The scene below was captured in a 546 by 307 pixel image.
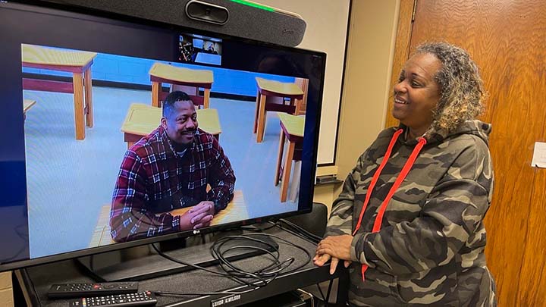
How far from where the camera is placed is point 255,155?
1.35 meters

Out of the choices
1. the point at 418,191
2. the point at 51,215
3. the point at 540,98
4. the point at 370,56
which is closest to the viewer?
the point at 51,215

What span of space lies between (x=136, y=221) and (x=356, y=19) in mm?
1804

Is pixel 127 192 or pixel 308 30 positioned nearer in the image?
pixel 127 192

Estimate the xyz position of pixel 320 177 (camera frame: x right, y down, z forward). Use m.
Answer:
(0.30, 0.15, 2.42)

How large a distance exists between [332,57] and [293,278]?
149 centimetres

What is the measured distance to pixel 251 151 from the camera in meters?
1.34

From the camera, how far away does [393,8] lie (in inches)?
84.3

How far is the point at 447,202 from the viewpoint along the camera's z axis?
3.78 ft

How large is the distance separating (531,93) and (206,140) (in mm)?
1585

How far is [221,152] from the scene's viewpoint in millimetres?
1274

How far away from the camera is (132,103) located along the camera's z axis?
1.06m

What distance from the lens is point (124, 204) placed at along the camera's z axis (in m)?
1.09

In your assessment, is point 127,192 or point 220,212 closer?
point 127,192

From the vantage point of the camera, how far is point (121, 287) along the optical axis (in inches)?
40.2

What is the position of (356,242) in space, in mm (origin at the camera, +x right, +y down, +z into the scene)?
(271, 287, 1256)

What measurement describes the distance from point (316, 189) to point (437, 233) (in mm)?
1313

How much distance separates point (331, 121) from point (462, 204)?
1340 mm

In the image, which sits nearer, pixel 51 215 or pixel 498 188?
pixel 51 215

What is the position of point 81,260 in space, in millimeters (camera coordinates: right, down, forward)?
(-574, 321, 1163)

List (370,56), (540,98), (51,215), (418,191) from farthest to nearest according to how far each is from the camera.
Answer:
(370,56) → (540,98) → (418,191) → (51,215)

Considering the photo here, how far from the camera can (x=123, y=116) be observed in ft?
3.46

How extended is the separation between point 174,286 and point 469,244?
3.05 ft
